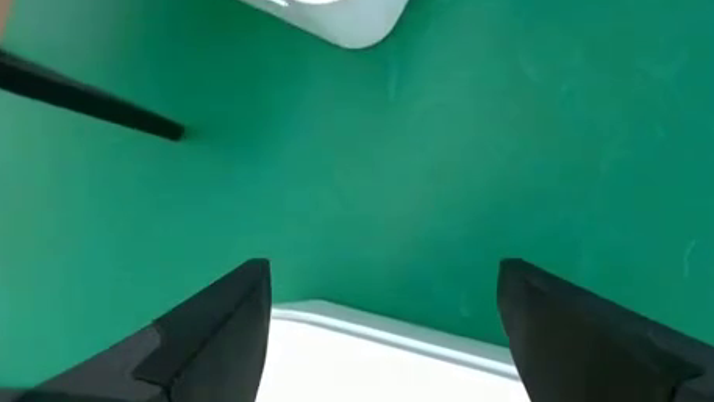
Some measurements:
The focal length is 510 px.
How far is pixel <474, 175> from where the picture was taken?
The z-distance from the camera to pixel <474, 175> is 29.2 centimetres.

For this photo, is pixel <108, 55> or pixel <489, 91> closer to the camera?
In the comparison between pixel <108, 55> and pixel <489, 91>, the closer to the camera is pixel <489, 91>.

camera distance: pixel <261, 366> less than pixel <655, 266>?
Yes

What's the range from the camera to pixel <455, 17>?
In this image, the depth of pixel <455, 17> is roughly 29.9 centimetres.

